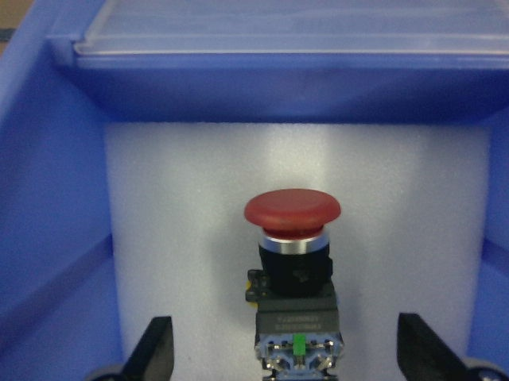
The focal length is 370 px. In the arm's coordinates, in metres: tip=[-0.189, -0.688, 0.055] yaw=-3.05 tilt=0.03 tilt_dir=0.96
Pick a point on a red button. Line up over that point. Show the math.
Red button: at (289, 213)
Going straight down, the gripper lands at: (283, 323)
Offset right in the picture ≈ 0.002 m
Offset up in the picture ≈ 0.049 m
Picture right, in the arm's axes = (cos(yaw), sin(yaw)) = (cos(-3.05), sin(-3.05)) = (-0.996, -0.091)
Picture up, in the arm's axes = (-sin(yaw), cos(yaw)) = (0.091, -0.996)
Move = offset right × picture right + offset up × picture up = 0.002 × (-0.996, -0.091) + 0.049 × (0.091, -0.996) = (0.002, -0.049) m
Goal = tip + move = (-0.189, -0.688) + (0.002, -0.049) = (-0.187, -0.737) m
Distance to move = √(0.002² + (-0.049)²) = 0.049 m
Lined up before the move (within 0.02 m)? 0.049 ≥ 0.02, so no
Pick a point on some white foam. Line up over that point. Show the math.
White foam: at (407, 184)
Going straight down, the gripper lands at: (283, 323)
Offset right in the picture ≈ 0.060 m
Offset up in the picture ≈ 0.057 m
Picture right, in the arm's axes = (cos(yaw), sin(yaw)) = (cos(-3.05), sin(-3.05)) = (-0.996, -0.091)
Picture up, in the arm's axes = (-sin(yaw), cos(yaw)) = (0.091, -0.996)
Move = offset right × picture right + offset up × picture up = 0.060 × (-0.996, -0.091) + 0.057 × (0.091, -0.996) = (-0.055, -0.062) m
Goal = tip + move = (-0.189, -0.688) + (-0.055, -0.062) = (-0.244, -0.750) m
Distance to move = √((-0.055)² + (-0.062)²) = 0.083 m
Lined up before the move (within 0.02 m)? 0.083 ≥ 0.02, so no
